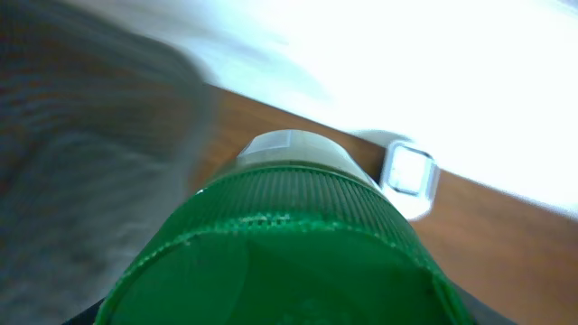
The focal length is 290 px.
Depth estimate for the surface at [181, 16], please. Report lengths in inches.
About 18.0 inches.
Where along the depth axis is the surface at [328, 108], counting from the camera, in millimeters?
I'd say 568 millimeters.
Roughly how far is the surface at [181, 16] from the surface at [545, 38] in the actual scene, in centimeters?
About 48.9 centimeters, straight-line.
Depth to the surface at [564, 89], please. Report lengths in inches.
It's 15.3 inches away.
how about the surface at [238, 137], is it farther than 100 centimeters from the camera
No
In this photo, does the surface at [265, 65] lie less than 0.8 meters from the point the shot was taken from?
Yes
